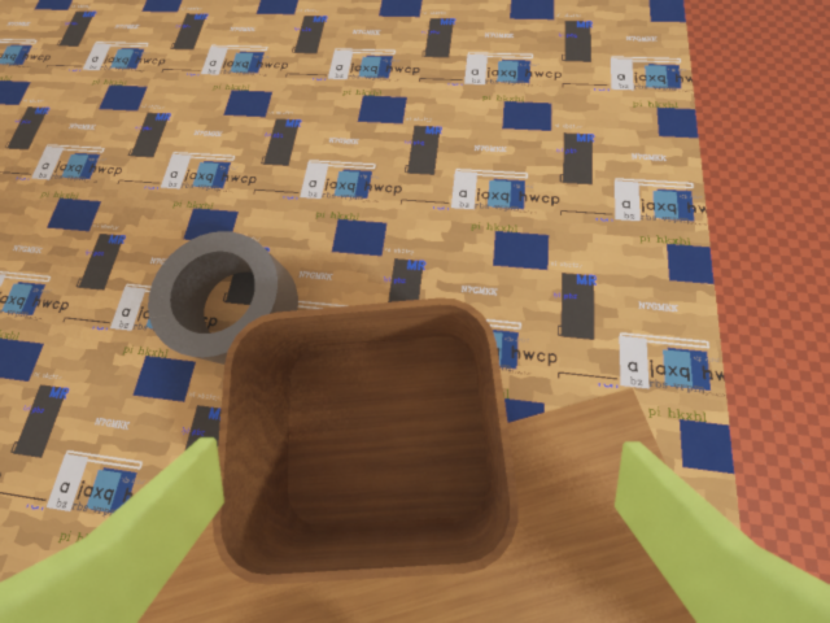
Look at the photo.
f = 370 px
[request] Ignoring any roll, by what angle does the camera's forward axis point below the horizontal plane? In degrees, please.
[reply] 73
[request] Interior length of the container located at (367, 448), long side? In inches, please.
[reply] 6.6
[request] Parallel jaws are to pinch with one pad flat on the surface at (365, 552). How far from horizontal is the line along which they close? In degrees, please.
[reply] 0
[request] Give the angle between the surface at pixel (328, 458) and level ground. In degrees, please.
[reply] 0
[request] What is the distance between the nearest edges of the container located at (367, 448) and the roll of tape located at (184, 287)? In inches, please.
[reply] 0.9
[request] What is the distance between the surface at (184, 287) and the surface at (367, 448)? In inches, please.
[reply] 8.7
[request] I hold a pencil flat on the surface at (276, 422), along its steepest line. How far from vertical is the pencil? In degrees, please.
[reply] 0
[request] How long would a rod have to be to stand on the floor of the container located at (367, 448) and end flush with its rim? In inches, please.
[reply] 3.9
